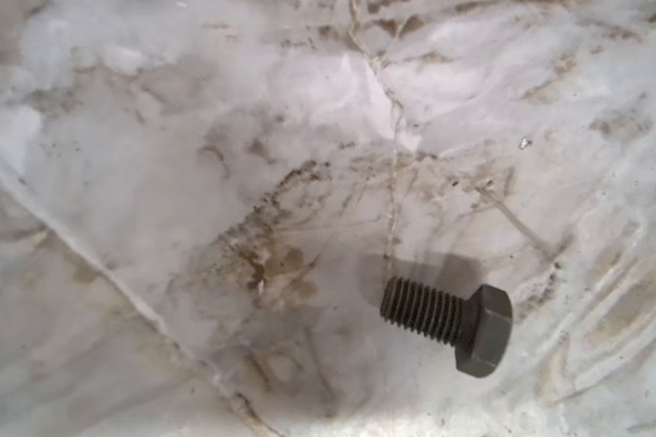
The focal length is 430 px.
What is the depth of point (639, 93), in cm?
13.8
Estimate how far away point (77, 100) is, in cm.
12.6
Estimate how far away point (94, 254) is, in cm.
12.8
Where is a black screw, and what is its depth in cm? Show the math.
Position in the image: (472, 323)
Edges: (381, 302), (508, 338)
Size in the image = sqrt((508 - 381)^2 + (338 - 302)^2) = 132 px
Real size ≈ 3.5 cm
Distance from the camera = focal length * real size / size in the image = 430 * 3.5 / 132 = 11.4 cm
